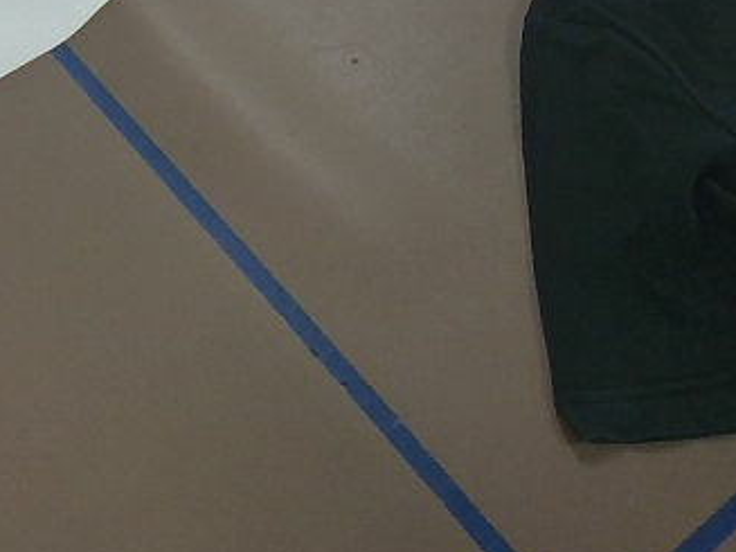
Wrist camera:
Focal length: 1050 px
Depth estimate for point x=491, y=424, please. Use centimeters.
Depth: 47.0 cm.

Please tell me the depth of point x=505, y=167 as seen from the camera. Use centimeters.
Close to 53.5 cm.

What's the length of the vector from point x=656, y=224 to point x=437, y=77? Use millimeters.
Straight line: 136 mm.

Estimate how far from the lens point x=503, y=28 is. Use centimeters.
About 57.9 cm from the camera.

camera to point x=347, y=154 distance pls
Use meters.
I'd estimate 0.536 m.

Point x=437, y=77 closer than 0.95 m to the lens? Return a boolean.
true

